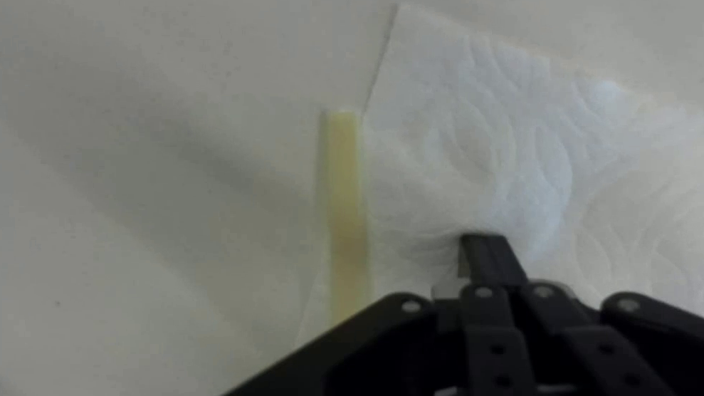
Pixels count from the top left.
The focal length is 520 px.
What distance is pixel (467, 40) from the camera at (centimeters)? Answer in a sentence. I'd say 14.9 centimetres.
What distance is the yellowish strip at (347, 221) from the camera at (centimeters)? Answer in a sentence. I'd say 16.8 centimetres.
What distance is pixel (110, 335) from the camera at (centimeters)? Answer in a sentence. I'd say 19.1 centimetres.
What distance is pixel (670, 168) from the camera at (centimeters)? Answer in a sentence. I'd say 15.3 centimetres.
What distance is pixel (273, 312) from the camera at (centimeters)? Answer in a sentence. I'd say 18.2 centimetres.
